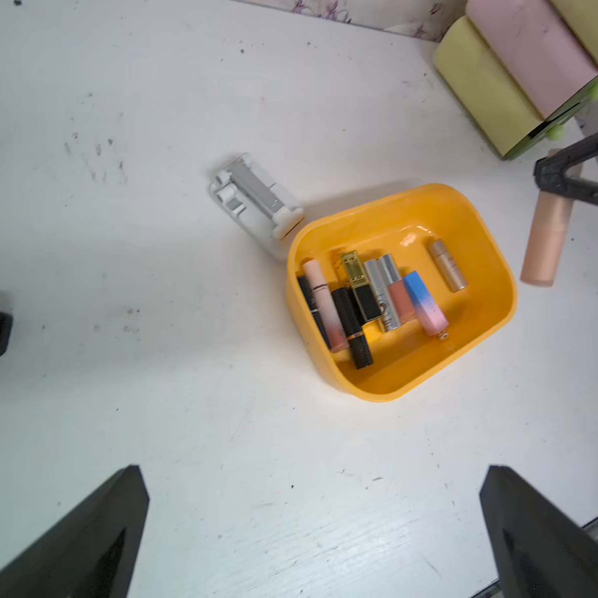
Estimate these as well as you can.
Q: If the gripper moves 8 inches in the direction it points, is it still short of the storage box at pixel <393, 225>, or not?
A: yep
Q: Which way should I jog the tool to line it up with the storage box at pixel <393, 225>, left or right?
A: right
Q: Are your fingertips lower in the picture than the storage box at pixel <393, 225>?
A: yep
